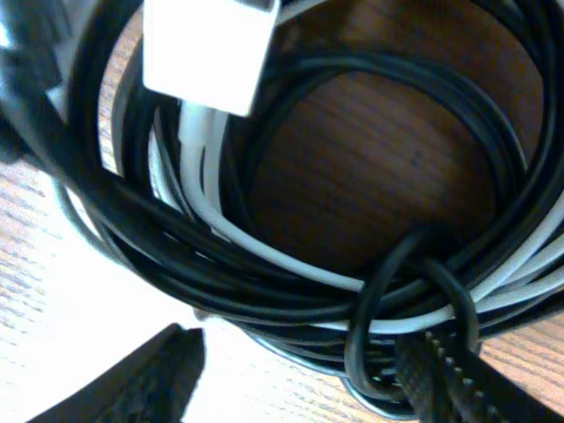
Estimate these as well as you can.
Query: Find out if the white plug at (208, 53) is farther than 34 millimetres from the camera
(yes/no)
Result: Yes
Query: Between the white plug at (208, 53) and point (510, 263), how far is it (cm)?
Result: About 7.4 centimetres
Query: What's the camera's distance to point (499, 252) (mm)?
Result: About 81 millimetres
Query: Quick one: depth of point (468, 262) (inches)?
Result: About 3.3 inches
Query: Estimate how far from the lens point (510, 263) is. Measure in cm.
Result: About 8.0 centimetres
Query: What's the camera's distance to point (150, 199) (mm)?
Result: About 79 millimetres
